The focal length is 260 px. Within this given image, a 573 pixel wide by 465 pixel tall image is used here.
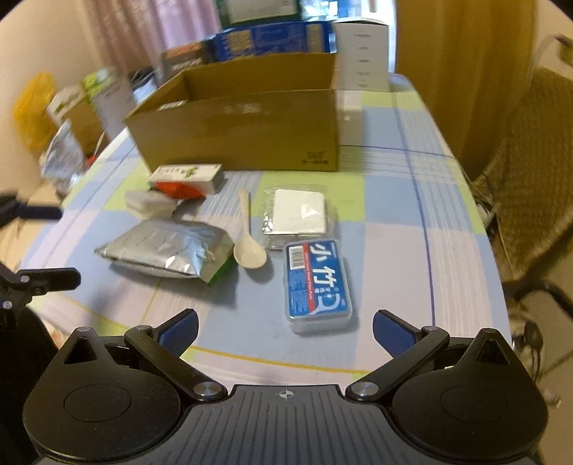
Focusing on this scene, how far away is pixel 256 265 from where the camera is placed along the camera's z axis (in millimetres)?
271

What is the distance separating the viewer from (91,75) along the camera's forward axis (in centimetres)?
101.9

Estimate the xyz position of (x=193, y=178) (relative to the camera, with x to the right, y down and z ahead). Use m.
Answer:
(-0.132, -0.106, 0.370)

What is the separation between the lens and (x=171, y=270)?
244 mm

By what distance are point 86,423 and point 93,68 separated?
2.495m

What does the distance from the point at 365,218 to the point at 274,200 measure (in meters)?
0.111

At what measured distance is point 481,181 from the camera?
0.772 meters

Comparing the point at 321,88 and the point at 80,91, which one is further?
the point at 80,91

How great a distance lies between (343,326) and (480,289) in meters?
0.159

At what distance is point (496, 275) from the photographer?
0.777ft

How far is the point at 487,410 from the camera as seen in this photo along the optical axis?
4.0cm

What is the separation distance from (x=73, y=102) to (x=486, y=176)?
2.131 metres

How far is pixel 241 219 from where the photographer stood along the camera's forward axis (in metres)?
0.338

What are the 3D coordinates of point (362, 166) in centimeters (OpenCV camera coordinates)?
(11.8, -12.5, 37.7)

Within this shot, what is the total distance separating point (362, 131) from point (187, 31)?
1571 mm

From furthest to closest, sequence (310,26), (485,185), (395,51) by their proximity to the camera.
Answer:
(485,185) → (395,51) → (310,26)

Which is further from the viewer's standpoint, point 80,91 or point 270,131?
point 80,91

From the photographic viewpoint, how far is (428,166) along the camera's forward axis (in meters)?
0.362

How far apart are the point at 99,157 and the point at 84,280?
0.420 m

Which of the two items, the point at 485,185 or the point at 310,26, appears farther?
the point at 485,185

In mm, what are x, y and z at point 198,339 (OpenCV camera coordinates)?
(-83, 88, 246)

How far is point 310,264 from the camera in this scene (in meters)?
0.239

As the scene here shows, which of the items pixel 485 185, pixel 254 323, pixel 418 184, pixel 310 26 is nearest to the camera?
pixel 254 323
